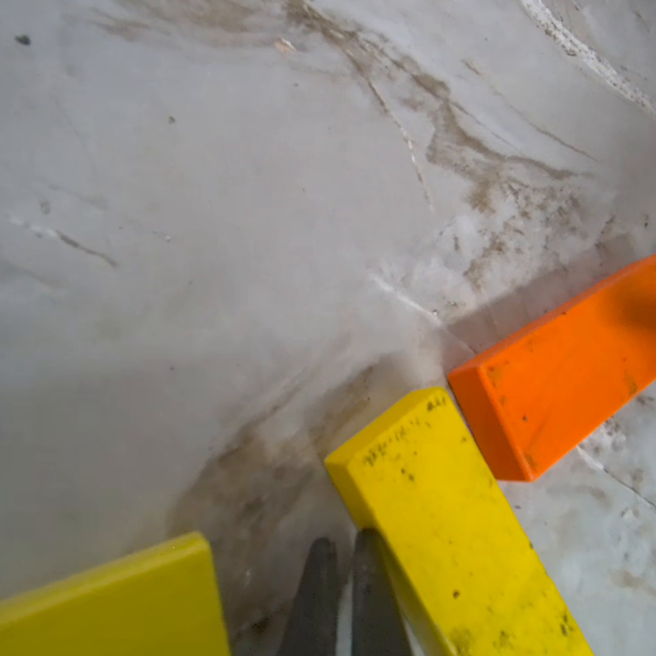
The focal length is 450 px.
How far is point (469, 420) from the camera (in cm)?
11.6
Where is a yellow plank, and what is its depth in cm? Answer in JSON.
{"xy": [495, 626], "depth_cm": 9.2}
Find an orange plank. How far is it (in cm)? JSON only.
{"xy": [558, 377], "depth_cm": 11.6}
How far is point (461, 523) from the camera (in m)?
0.10
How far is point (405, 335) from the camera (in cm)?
11.9
